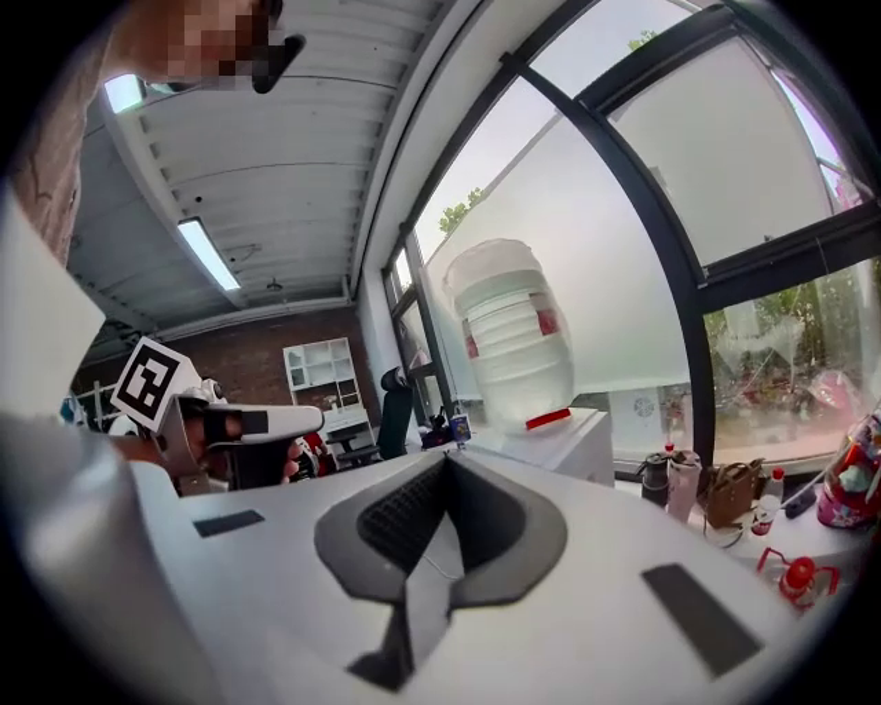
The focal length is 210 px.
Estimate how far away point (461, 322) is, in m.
0.54
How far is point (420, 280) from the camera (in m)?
1.89
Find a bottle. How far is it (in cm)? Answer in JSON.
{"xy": [512, 339], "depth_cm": 43.0}
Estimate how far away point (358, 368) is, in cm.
324.0
